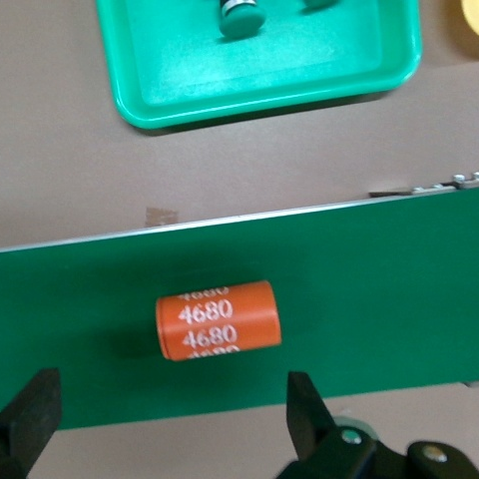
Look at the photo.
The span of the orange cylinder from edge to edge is 0.041 meters.
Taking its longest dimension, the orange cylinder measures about 0.076 meters.
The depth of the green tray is 0.334 meters.
